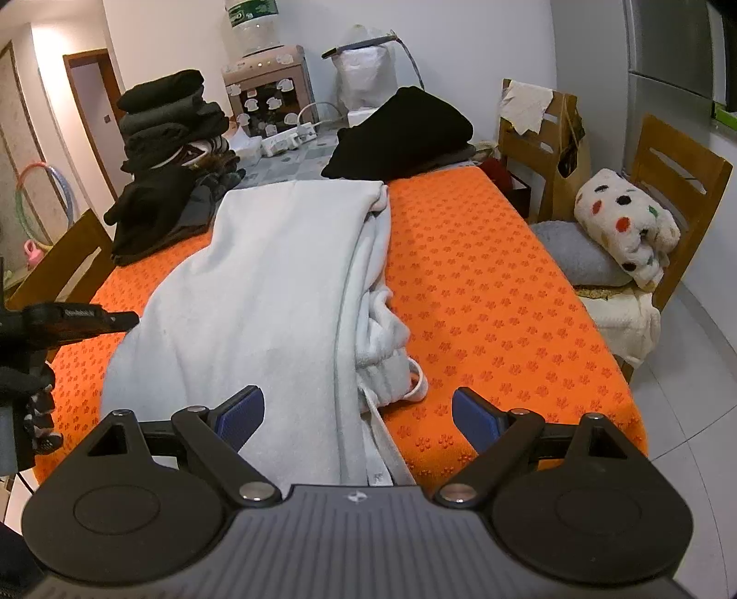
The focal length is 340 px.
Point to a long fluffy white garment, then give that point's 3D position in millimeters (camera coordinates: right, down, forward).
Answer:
(276, 286), at (-83, -24, 338)

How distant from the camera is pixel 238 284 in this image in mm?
361

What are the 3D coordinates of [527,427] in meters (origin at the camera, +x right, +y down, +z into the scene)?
(0.048, 0.033, 0.086)

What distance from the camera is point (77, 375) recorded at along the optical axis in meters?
0.386

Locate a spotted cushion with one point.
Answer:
(621, 226)

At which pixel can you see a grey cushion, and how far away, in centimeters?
(571, 254), 78.1 centimeters

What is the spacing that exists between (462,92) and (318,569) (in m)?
1.532

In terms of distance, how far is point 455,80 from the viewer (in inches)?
44.76

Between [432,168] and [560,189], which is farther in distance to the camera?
[560,189]

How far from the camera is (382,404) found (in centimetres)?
26.1

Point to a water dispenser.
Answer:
[265, 91]

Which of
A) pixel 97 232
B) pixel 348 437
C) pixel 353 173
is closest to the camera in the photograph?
pixel 348 437

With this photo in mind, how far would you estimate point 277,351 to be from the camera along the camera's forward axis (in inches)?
10.93

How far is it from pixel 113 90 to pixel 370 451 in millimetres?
4235

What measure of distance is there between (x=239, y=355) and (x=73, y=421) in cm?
29.6

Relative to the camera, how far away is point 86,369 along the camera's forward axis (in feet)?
1.291

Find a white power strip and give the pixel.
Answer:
(289, 136)

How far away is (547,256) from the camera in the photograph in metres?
0.402

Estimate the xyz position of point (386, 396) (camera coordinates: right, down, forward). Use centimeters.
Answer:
(2.0, 6.6, 25.9)

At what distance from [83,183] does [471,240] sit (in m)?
3.096

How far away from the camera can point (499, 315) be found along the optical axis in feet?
1.125

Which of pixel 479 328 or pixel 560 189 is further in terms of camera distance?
pixel 560 189

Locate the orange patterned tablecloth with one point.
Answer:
[483, 286]
